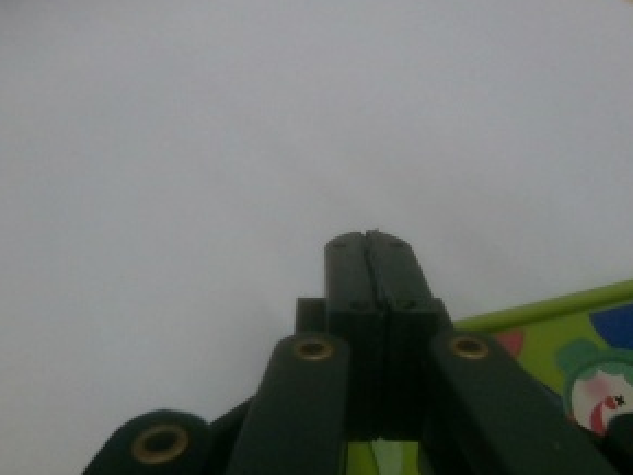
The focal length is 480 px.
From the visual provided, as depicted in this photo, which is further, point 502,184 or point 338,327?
point 502,184

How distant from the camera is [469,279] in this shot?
16.2 centimetres

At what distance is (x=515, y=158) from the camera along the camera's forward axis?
19.2 centimetres

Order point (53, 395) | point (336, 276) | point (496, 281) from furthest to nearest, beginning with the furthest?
point (496, 281) → point (53, 395) → point (336, 276)

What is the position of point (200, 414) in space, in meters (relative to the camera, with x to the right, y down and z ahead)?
(-0.033, 0.051, 0.136)

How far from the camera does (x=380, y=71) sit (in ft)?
0.71

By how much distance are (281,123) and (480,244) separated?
0.304 feet

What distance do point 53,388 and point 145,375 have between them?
26 mm

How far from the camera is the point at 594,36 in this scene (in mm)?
238

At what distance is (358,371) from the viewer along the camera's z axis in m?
0.07

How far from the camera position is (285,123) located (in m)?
0.20

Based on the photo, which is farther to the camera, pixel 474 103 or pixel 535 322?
pixel 474 103

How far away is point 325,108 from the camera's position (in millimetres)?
203

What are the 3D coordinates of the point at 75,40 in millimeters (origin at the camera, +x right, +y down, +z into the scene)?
(-111, -91, 220)

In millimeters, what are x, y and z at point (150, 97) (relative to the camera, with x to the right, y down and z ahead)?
(-70, -59, 202)

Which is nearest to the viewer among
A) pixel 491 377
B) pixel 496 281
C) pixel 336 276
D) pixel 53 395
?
pixel 491 377

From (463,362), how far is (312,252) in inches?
4.08

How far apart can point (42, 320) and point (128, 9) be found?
0.16 metres

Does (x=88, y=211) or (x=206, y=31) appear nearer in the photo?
(x=88, y=211)

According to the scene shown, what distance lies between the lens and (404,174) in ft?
0.61

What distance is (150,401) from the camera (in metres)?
0.14

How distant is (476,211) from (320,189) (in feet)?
0.19

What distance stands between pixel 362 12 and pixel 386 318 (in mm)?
209
